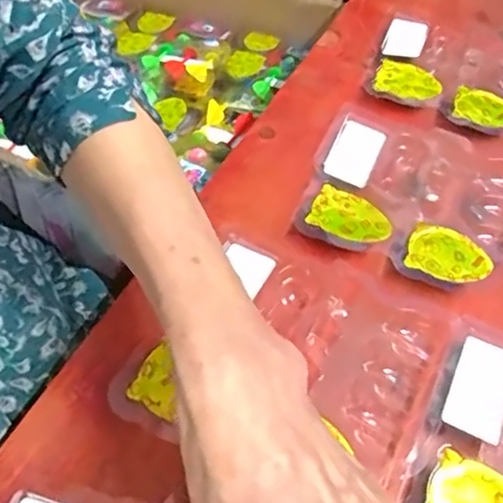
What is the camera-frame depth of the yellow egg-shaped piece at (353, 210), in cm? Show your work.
Opposite edges: (312, 201), (390, 236)
Real span across the view ≈ 5.4 cm
Apparent span = √((390 - 312)² + (236 - 201)²) = 85 px
Focal length ≈ 570 px
Distance = focal length · real span / apparent span = 570 · 5.4 / 85 = 36.2 cm
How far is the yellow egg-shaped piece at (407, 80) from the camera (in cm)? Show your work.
Opposite edges: (375, 71), (441, 92)
Real span across the view ≈ 5.6 cm
Apparent span = √((441 - 375)² + (92 - 71)²) = 69 px
Distance = focal length · real span / apparent span = 570 · 5.6 / 69 = 46.3 cm
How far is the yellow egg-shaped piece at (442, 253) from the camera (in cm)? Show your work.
Opposite edges: (407, 239), (491, 272)
Real span across the view ≈ 5.6 cm
Apparent span = √((491 - 407)² + (272 - 239)²) = 90 px
Distance = focal length · real span / apparent span = 570 · 5.6 / 90 = 35.5 cm
